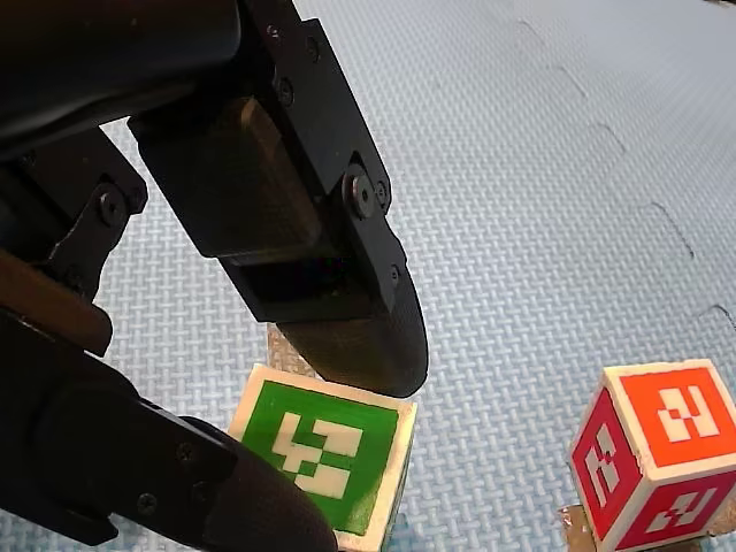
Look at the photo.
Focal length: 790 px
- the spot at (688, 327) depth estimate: 232 mm
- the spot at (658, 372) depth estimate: 166 mm
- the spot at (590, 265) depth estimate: 251 mm
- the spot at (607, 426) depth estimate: 168 mm
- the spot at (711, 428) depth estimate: 155 mm
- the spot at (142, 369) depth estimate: 210 mm
